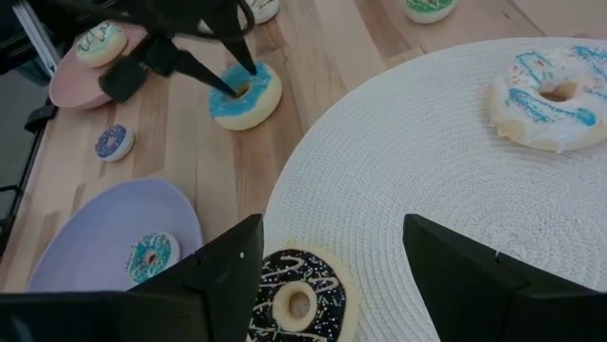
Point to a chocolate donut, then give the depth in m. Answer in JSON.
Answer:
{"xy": [298, 300], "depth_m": 0.210}

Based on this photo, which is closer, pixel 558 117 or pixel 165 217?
pixel 558 117

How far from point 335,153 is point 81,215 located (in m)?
0.274

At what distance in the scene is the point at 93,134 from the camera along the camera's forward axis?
425mm

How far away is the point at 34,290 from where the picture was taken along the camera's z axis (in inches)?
11.62

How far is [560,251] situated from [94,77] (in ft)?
1.988

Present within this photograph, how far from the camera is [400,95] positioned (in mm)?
283

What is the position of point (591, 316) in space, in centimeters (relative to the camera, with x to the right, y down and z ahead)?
(4.1, 2.0, 4.4)

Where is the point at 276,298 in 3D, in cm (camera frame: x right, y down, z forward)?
(-1.9, 8.3, 20.9)

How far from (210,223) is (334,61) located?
0.210 m

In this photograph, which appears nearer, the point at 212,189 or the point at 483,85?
the point at 483,85

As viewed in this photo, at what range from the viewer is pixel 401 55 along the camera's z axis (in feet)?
1.003

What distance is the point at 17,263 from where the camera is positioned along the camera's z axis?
0.355m

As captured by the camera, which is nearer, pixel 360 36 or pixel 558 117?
pixel 558 117

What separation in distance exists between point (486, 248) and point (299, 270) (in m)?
0.148

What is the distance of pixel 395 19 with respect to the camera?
33.1 cm

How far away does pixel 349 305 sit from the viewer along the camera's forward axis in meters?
0.194

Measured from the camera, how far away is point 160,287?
2.36 inches
